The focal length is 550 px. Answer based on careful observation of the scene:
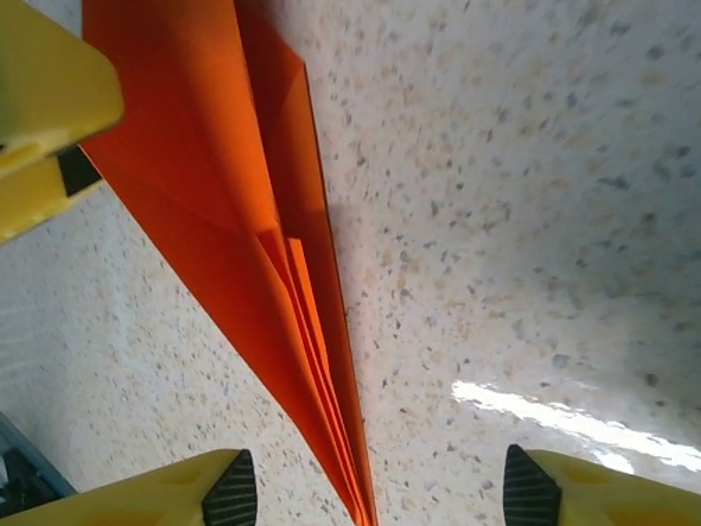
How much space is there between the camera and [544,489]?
2.84 inches

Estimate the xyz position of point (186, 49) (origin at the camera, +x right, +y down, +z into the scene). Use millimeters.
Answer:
(-51, -67, 173)

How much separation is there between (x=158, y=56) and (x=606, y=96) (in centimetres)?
13.9

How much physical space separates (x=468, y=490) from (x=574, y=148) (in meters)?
0.087

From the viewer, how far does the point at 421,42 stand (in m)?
0.124

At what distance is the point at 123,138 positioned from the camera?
167 millimetres

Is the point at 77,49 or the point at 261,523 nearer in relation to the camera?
the point at 77,49

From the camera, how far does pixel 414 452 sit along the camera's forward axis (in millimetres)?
148

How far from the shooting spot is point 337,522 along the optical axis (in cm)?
17.8

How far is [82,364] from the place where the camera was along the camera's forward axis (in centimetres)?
33.8

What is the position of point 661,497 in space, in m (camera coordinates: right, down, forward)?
(0.040, 0.030, 0.068)

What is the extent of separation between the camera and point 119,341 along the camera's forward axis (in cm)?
28.8

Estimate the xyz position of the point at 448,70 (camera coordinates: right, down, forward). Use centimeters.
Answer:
(2.2, -4.3, 12.1)

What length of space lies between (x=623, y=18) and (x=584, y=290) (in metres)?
0.050

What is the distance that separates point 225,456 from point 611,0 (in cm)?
10.1

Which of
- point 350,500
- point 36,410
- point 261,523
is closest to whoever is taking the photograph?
point 350,500

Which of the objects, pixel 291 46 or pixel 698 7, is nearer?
pixel 698 7

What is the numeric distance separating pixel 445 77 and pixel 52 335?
13.67 inches

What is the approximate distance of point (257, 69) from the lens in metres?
0.161

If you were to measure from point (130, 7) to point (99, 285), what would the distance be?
0.514ft

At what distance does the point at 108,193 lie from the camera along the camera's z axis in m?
0.265

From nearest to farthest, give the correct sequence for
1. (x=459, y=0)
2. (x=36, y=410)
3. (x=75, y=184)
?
(x=459, y=0), (x=75, y=184), (x=36, y=410)

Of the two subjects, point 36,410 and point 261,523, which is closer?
point 261,523
